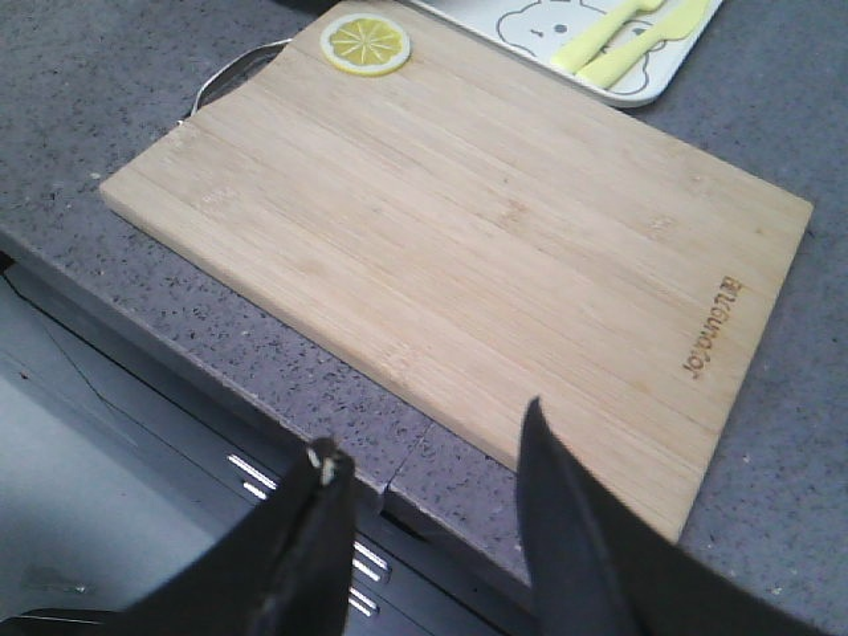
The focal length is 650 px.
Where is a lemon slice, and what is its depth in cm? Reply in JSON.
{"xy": [361, 43], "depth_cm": 42.3}
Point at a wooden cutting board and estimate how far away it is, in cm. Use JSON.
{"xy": [493, 241], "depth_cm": 35.3}
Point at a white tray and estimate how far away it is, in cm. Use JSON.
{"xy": [531, 29], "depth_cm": 47.7}
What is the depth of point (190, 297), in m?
0.335
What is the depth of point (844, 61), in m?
0.502
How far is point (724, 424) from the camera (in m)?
0.308
